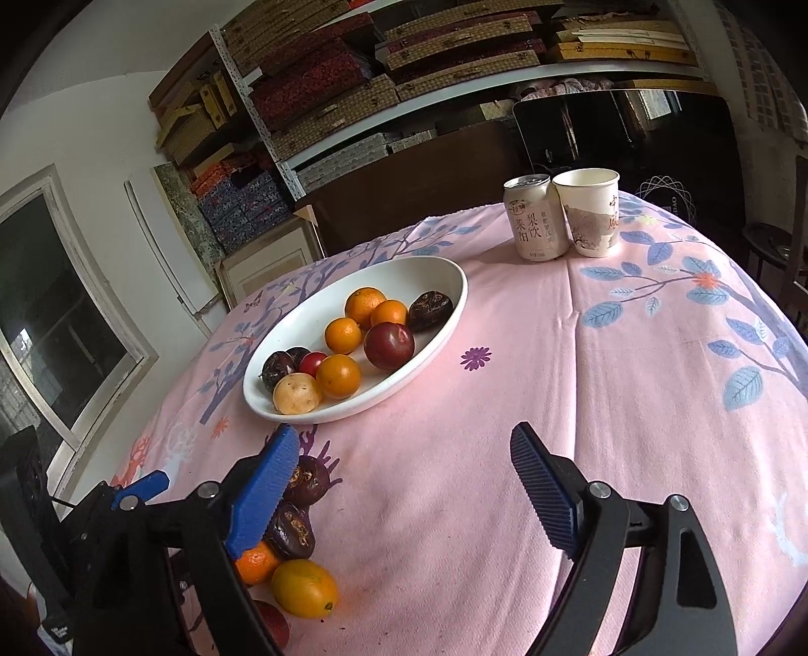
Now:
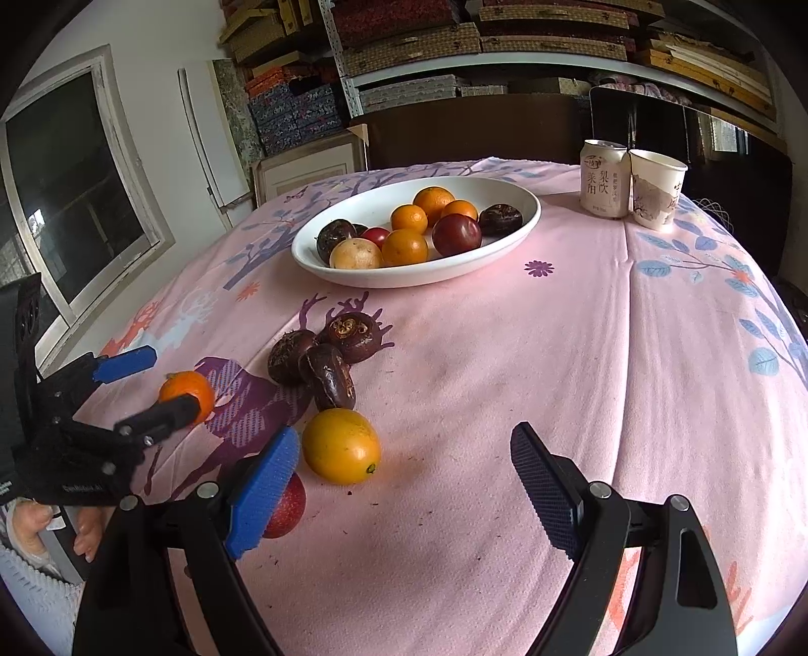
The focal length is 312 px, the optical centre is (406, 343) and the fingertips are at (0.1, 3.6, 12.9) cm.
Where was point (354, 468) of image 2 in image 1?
[315, 607]
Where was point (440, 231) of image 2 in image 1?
[370, 343]
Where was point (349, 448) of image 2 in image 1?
[308, 592]
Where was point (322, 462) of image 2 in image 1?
[290, 606]
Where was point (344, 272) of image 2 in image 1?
[285, 417]
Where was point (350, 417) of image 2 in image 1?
[305, 565]
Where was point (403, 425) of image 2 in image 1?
[356, 562]
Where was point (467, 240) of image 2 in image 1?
[397, 350]
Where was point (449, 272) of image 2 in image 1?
[385, 393]
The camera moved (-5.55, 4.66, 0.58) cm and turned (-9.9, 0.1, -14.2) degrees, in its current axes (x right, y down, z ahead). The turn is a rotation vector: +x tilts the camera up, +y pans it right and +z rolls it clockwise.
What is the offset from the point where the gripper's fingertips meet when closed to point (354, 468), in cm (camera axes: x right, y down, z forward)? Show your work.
In image 1: (315, 607)
Lens distortion: too large to triangulate
Estimated depth ~ 12.7 cm
Right of the camera ~ -2.3 cm
Down from the camera ~ 5.4 cm
Offset = (right, down, depth) - fingertips = (-2.3, 5.4, 12.7) - (0.1, 3.6, 12.9) = (-2.4, 1.8, -0.2) cm
If I closed now, would that point be between the fingertips? maybe
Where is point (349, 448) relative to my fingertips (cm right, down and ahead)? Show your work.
In image 1: (308, 592)
Lens distortion: too large to triangulate
Estimated depth ~ 12.8 cm
Right of the camera ~ -2.5 cm
Down from the camera ~ 4.5 cm
Offset = (right, down, depth) - fingertips = (-2.5, 4.5, 12.8) - (0.1, 3.6, 12.9) = (-2.6, 0.9, -0.1) cm
If I closed now, would that point be between the fingertips? maybe
